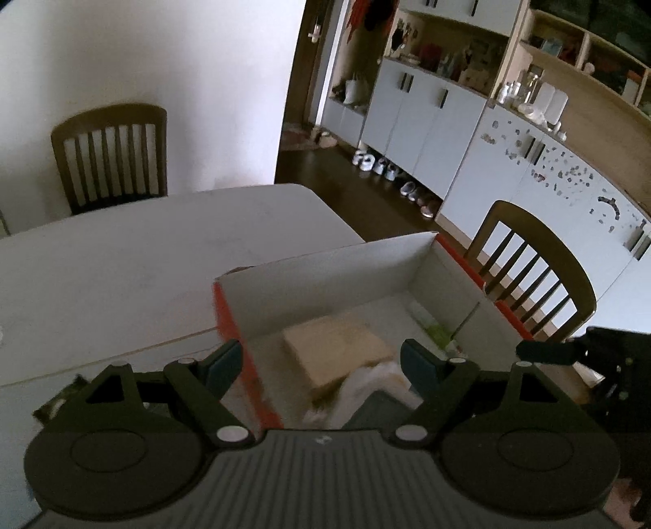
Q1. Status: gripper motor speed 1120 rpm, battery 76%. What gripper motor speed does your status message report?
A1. The reported gripper motor speed is 1120 rpm.

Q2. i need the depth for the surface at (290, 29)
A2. 0.904 metres

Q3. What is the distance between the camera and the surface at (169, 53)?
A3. 0.753 metres

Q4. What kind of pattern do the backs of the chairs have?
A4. Vertical slats under a curved top.

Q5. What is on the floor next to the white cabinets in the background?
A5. Several shoes are lined up on the floor next to the cabinets.

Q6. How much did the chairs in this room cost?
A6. Can't tell from a photo.

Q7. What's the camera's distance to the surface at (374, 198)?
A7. 2.205 metres

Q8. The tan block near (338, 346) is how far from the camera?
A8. 0.298 metres

